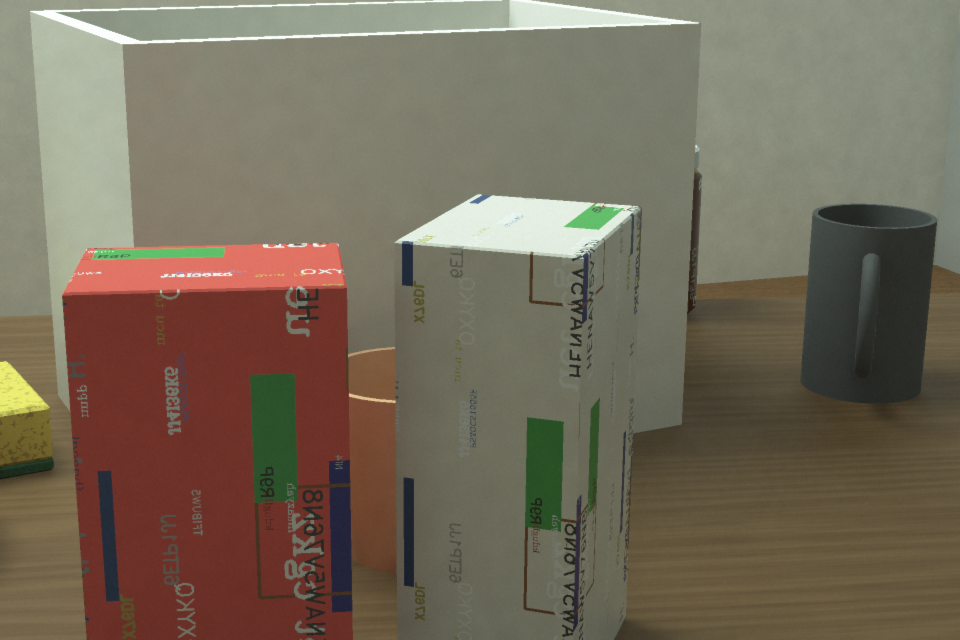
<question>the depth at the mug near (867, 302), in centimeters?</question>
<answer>81.0</answer>
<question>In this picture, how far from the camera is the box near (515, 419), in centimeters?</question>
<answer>49.8</answer>
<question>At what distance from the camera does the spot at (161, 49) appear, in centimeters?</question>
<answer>63.9</answer>
